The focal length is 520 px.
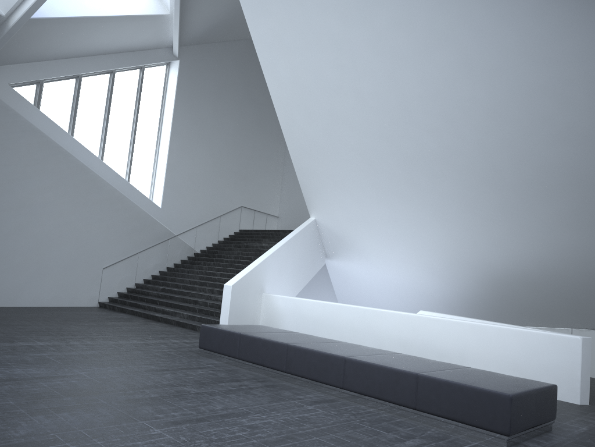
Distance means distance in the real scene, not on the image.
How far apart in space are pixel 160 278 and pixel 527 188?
13.1 m

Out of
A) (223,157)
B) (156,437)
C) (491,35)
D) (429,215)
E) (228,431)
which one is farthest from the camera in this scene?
(223,157)

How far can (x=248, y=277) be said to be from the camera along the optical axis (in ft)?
43.7

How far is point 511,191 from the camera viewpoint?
10.7 metres

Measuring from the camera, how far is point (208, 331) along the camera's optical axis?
937cm

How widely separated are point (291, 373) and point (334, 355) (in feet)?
2.99

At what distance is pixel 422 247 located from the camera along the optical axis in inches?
572

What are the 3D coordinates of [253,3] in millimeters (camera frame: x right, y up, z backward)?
(-1040, 5198, -12211)

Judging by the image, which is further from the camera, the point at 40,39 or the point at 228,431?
the point at 40,39

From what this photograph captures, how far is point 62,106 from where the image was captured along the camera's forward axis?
1641 cm

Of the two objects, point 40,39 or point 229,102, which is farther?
point 229,102

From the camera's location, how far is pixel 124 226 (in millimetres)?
18007

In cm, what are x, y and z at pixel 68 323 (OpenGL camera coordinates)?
(-543, -236, -1220)

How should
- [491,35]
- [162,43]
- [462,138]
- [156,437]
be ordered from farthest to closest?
[162,43] > [462,138] > [491,35] > [156,437]

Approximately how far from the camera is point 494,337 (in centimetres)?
953

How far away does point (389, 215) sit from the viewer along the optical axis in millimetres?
14590

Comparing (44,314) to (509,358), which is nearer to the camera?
(509,358)

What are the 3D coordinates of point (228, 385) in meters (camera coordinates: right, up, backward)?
(-0.98, -2.28, -7.24)

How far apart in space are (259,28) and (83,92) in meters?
7.56

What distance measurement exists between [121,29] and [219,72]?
6678 mm

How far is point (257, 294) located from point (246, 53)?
14.2 m

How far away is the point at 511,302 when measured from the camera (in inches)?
531

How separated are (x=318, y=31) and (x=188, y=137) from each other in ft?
34.8
